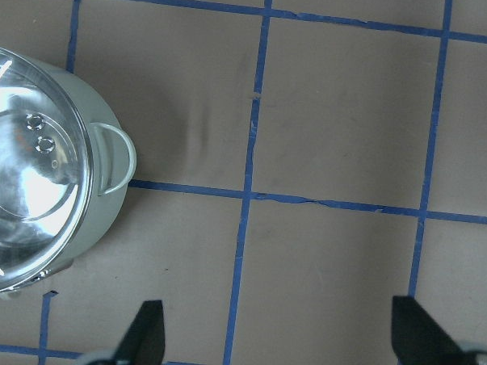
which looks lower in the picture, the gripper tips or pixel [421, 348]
pixel [421, 348]
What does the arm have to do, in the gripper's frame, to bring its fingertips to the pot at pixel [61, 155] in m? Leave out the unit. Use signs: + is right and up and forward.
[-0.233, 0.044, 0.291]
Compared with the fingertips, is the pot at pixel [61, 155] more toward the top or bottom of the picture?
top
